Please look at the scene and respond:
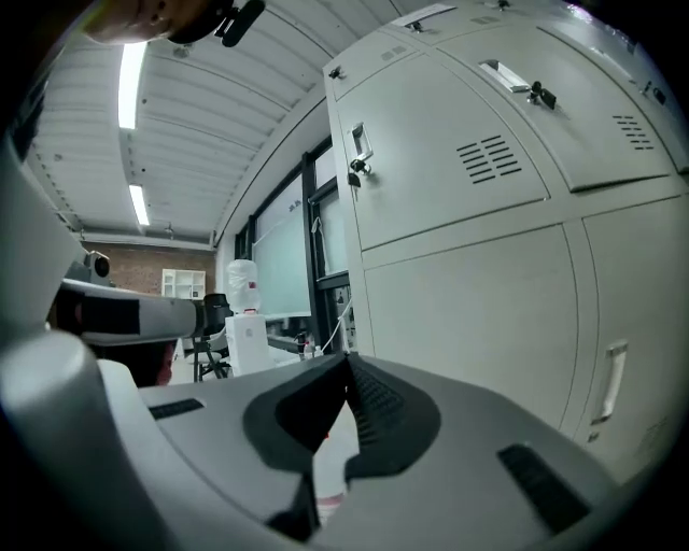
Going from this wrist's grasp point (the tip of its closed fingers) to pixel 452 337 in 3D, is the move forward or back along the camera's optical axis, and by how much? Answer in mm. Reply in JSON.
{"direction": "forward", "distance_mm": 57}

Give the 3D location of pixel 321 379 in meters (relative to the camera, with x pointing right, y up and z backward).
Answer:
(-0.013, -0.053, -0.075)

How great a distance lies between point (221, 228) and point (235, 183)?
4.817ft

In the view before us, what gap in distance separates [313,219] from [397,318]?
143.1 centimetres

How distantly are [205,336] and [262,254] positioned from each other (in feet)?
4.614

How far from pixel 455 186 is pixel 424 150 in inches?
3.05

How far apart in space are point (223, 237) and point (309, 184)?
295.0 cm

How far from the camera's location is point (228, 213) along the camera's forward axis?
2.653 m

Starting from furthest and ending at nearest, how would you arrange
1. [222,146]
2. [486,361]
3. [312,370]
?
[222,146] > [486,361] > [312,370]

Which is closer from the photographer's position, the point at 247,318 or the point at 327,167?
the point at 247,318

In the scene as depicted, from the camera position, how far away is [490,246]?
142mm

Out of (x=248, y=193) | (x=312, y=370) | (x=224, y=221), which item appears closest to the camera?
(x=312, y=370)

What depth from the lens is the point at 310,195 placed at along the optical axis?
1.511 metres

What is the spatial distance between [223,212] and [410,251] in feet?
13.000

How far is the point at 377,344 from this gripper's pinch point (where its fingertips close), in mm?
140

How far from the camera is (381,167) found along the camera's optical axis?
231mm

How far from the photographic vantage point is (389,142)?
0.728 feet

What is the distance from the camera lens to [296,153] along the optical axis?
1.625m

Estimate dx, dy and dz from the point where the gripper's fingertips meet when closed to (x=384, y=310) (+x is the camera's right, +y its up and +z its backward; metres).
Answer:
(0.060, 0.004, -0.116)

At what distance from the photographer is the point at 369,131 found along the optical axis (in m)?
0.246

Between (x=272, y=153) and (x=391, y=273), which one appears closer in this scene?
(x=391, y=273)

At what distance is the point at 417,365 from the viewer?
0.187 metres

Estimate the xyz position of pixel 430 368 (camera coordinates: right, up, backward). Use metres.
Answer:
(0.105, -0.118, -0.177)

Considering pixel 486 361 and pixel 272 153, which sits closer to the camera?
pixel 486 361

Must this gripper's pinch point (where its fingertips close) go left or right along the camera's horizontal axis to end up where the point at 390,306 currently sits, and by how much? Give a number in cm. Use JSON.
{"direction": "right", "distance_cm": 6.6}

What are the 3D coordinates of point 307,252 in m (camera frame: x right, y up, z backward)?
(-0.359, 0.208, -1.429)

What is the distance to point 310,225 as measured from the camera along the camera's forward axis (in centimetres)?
144.1
